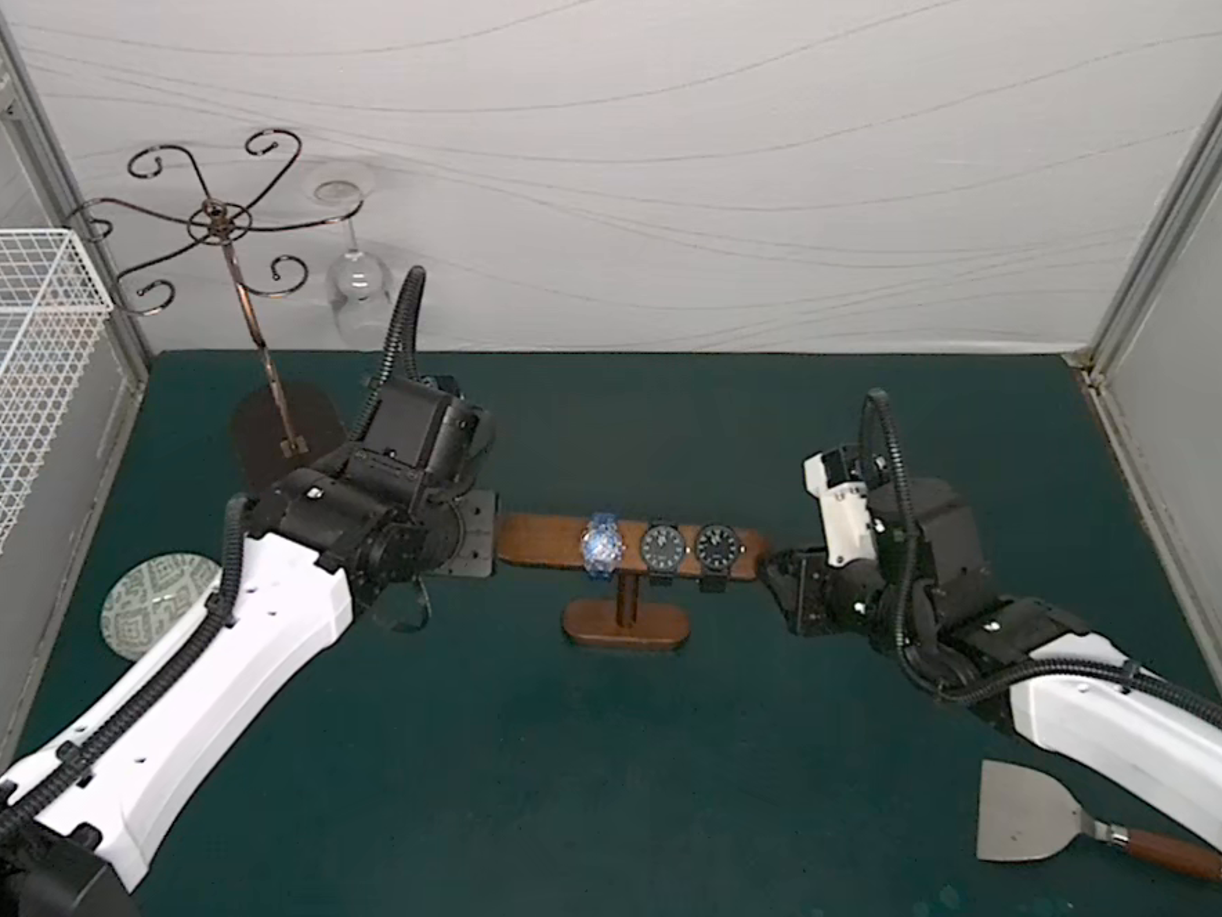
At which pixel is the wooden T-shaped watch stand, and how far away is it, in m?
(523, 538), 0.892 m
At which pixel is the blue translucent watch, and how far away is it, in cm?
(602, 547), 87.0 cm
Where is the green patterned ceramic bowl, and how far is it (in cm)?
(148, 596), 99.2 cm
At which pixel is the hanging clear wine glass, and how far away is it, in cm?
(361, 285), 99.2 cm
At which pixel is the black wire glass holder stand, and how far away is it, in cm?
(288, 432), 111.3 cm
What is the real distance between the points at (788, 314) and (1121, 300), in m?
0.39
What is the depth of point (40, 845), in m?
0.45
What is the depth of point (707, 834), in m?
0.88
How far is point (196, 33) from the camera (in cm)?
93.8
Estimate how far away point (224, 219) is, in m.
0.91
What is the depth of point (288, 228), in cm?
86.9
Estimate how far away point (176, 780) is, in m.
0.46
